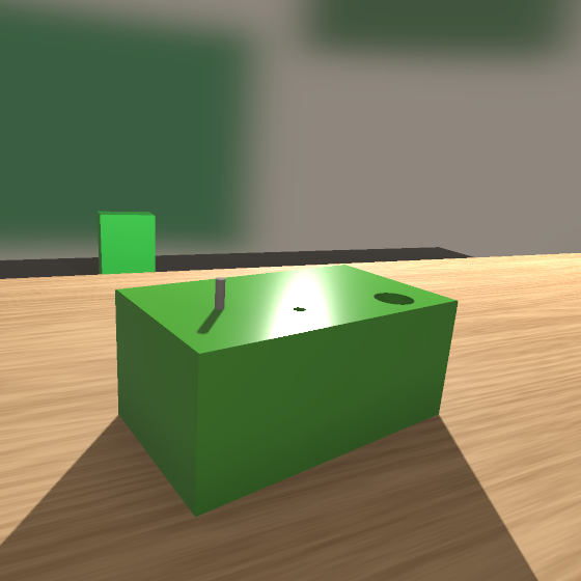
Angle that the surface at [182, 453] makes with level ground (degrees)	90°
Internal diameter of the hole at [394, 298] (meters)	0.023 m
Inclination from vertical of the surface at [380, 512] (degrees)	90°
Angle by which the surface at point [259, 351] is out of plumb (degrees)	0°
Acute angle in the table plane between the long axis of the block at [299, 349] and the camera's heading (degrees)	52°
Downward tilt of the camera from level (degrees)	16°
